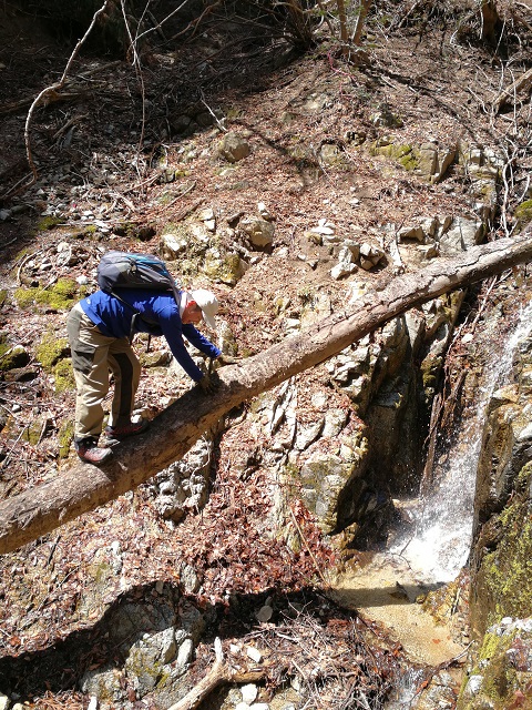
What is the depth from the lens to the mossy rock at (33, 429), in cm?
491.0
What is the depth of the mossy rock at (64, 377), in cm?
530.5
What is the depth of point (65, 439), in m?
4.877
